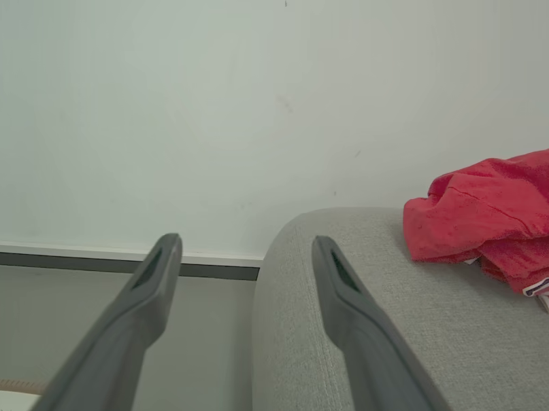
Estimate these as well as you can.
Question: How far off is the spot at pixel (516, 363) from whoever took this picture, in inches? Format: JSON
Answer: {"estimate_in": 9.4}

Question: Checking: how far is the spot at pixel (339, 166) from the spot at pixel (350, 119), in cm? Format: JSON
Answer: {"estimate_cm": 9.5}

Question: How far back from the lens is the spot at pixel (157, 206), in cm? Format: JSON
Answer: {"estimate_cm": 72.1}

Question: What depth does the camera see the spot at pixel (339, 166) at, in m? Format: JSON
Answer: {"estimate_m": 0.706}

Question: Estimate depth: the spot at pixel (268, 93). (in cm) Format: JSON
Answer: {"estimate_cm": 62.9}

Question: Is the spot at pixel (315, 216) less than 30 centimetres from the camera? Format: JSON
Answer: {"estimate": false}

